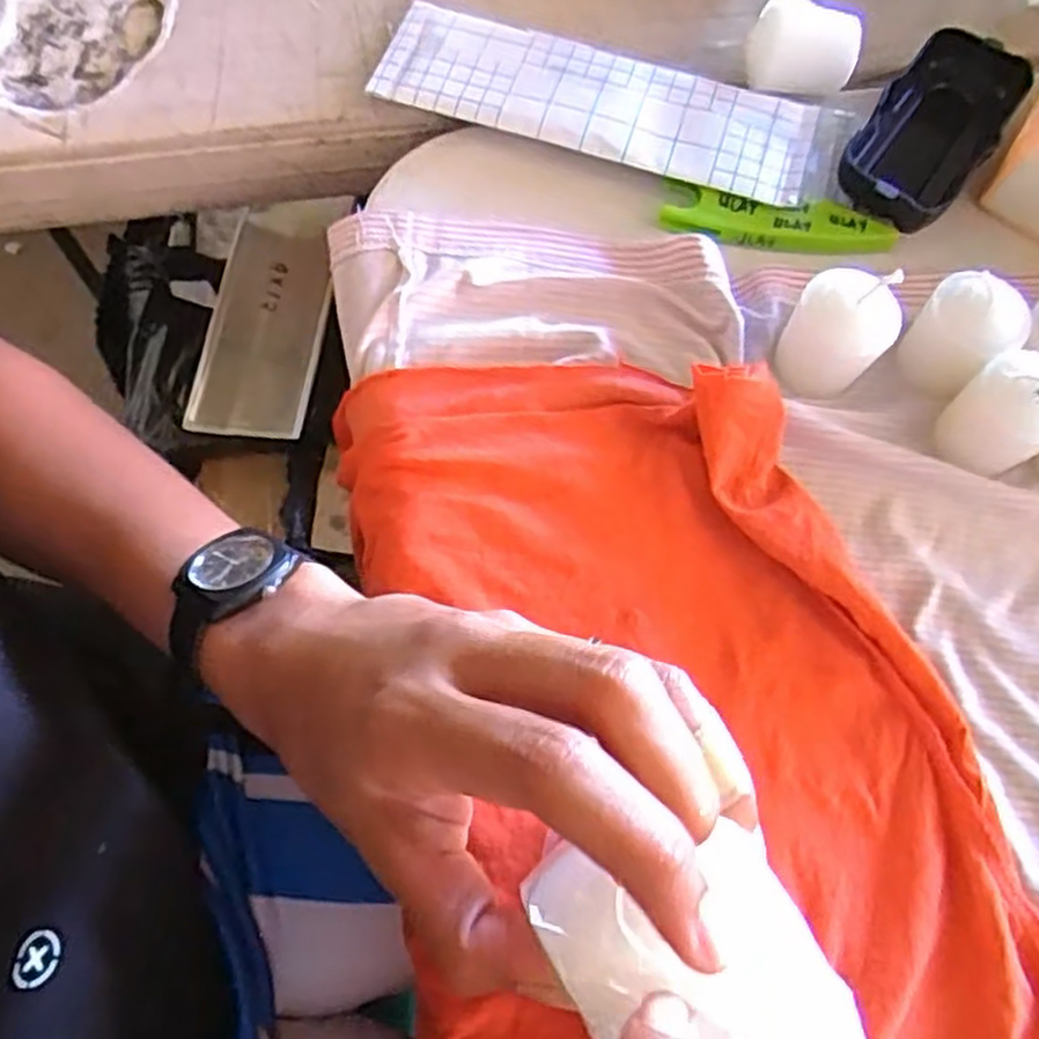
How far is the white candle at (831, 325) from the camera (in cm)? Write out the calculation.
Edges: (780, 334), (899, 334)
Actual size ≈ 4.7 cm
Apparent size = 899 − 780 = 119 px
Focal length ≈ 830 px
Depth = focal length × actual size ÷ apparent size = 830 × 4.7 ÷ 119 = 32.8 cm
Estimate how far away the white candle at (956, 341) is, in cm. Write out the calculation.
Edges: (902, 374), (1019, 291)
Actual size ≈ 5.8 cm
Apparent size = √((1019 − 902)² + (374 − 291)²) = 143 px
Depth = focal length × actual size ÷ apparent size = 830 × 5.8 ÷ 143 = 33.7 cm
